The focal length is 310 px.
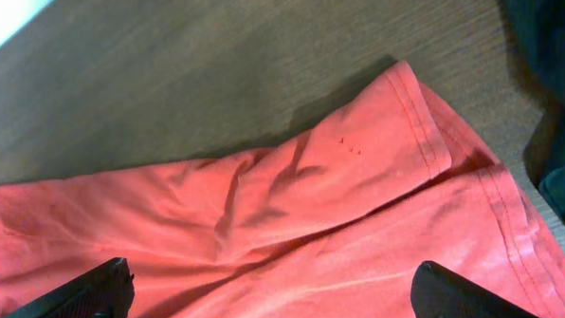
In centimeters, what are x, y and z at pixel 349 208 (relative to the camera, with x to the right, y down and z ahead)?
(4.5, 3.3, 20.8)

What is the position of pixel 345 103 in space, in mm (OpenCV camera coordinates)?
(46, -40, 227)

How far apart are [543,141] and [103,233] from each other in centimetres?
34.9

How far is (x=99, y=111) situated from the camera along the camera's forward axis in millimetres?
292

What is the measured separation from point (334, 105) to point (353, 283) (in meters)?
0.131

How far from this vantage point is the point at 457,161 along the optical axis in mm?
202

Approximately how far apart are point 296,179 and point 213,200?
7.5 cm

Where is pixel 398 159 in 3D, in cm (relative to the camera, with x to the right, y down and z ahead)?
(7.5, 0.0, 20.1)

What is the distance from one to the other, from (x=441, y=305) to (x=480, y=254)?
5.92 inches

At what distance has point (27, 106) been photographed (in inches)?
12.58

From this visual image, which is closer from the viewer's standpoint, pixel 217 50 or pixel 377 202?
pixel 377 202

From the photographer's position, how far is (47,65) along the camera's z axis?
31.1 centimetres

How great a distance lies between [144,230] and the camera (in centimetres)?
26.6

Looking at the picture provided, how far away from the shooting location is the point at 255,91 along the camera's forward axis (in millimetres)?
247

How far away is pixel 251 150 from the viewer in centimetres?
23.9

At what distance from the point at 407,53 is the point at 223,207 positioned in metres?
0.176

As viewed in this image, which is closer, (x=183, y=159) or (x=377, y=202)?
(x=377, y=202)

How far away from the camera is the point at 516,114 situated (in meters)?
0.198

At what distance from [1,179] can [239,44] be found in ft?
1.032

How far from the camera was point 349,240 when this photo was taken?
8.85 inches

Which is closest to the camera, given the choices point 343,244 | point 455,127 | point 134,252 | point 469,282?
point 469,282

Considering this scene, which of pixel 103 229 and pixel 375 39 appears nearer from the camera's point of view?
pixel 375 39

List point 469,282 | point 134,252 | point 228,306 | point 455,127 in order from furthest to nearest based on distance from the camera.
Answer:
point 134,252 > point 228,306 > point 455,127 > point 469,282
